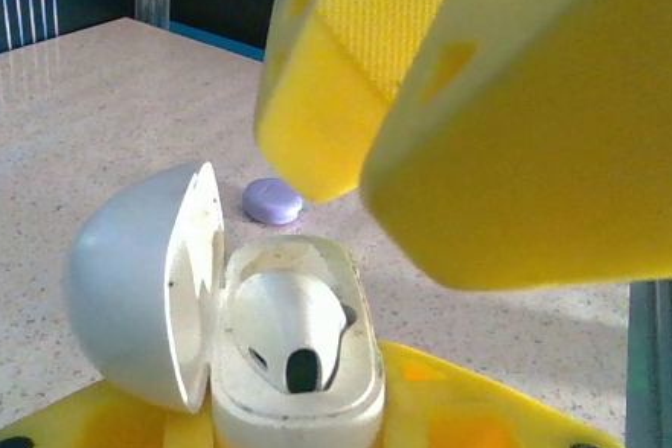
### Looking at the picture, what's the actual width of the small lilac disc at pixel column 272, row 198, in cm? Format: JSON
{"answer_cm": 5.0}

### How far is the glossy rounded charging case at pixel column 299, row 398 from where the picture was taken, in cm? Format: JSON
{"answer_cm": 6.3}

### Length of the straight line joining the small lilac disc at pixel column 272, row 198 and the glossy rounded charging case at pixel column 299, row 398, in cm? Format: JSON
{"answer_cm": 42.0}

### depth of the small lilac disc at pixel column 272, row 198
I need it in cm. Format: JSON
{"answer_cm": 48.3}

